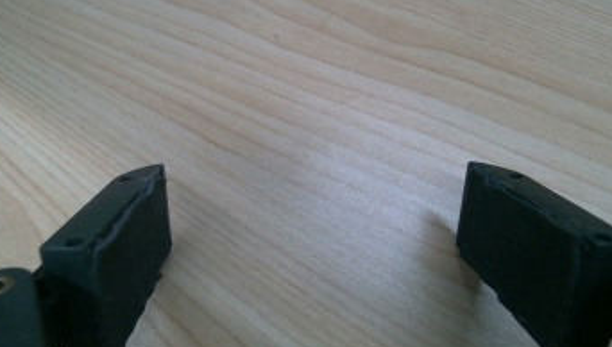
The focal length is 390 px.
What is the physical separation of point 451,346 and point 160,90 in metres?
0.109

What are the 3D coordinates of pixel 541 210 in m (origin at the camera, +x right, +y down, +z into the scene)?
(0.040, 0.006, 0.070)

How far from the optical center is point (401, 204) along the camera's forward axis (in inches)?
4.28

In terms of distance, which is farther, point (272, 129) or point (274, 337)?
point (272, 129)

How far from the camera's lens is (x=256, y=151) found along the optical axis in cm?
11.4

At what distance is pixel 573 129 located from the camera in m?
0.123

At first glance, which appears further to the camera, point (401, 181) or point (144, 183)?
point (401, 181)

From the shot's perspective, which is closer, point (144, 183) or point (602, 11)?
point (144, 183)

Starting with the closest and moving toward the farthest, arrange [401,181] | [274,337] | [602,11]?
[274,337] → [401,181] → [602,11]

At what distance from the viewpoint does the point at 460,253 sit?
0.102 m

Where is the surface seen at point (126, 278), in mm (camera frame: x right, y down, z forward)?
(-32, 19, 67)

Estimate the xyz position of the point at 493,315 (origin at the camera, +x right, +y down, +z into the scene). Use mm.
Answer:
(45, 34, 97)

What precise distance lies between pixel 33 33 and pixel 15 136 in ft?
0.147

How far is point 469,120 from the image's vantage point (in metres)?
0.123

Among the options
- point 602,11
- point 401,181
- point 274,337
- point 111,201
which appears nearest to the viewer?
point 111,201

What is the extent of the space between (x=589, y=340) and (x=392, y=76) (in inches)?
3.47

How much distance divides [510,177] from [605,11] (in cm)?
11.4

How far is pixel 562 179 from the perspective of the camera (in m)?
0.115

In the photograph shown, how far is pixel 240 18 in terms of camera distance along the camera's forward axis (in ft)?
0.452

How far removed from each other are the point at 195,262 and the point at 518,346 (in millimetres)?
79

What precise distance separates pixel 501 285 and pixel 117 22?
14.3 cm

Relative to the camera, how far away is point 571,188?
11.4 centimetres

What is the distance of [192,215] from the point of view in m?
0.104
